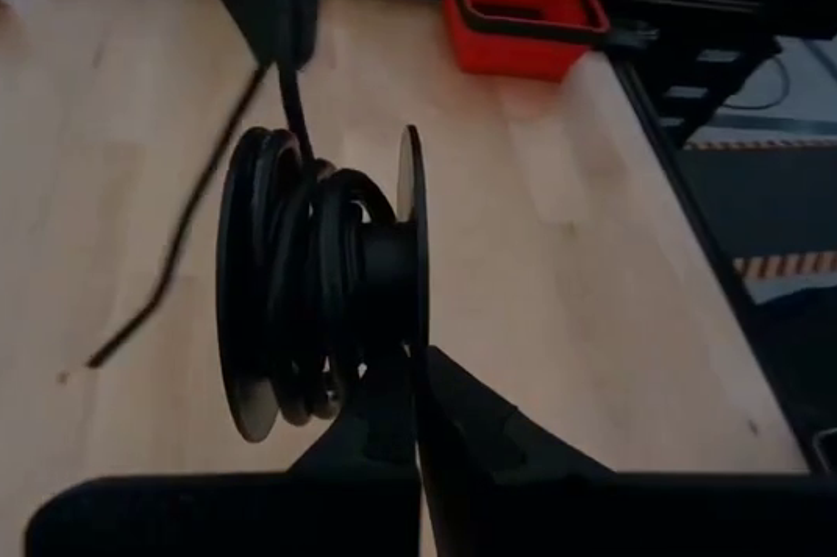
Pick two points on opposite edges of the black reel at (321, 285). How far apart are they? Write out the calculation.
Physical size ≈ 6.3 cm
Opposite edges: (321, 159), (323, 416)
Size in pixels = √((323 - 321)² + (416 - 159)²) = 257 px
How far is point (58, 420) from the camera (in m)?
0.231
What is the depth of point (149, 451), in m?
0.231
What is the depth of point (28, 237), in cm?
27.6
